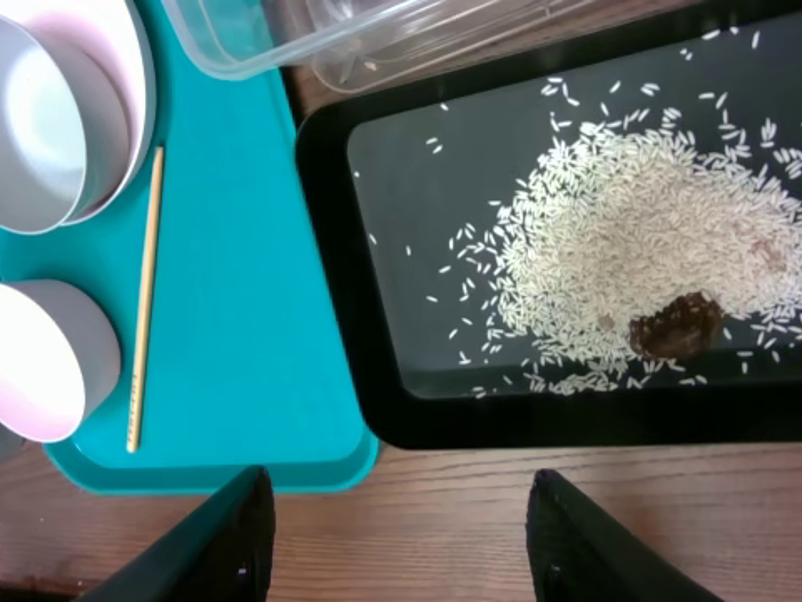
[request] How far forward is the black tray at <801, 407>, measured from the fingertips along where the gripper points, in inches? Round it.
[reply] About 6 in along the axis.
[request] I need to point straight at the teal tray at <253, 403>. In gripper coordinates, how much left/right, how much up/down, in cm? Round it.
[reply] Aligning the claw with the teal tray at <253, 403> in the end effector's frame takes 10 cm left and 15 cm down.
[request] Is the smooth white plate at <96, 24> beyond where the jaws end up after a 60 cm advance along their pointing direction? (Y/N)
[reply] N
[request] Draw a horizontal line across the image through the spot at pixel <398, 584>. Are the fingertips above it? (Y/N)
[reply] Y.
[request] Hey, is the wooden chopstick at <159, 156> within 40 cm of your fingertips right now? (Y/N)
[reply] Y
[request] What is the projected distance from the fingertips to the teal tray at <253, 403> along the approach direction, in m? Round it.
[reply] 0.24 m ahead.
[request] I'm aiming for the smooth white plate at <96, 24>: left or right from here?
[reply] Should be left.
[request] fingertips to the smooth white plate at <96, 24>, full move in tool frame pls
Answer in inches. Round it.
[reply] It's 7 in left, 3 in up and 11 in forward in the gripper's frame.
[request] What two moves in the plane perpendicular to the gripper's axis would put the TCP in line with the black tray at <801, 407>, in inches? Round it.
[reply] In the gripper's own frame, pointing the fingers straight at the black tray at <801, 407> calls for a shift of 8 in right and 3 in down.
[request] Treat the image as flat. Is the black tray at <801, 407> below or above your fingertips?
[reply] In the image, the black tray at <801, 407> is above the fingertips.
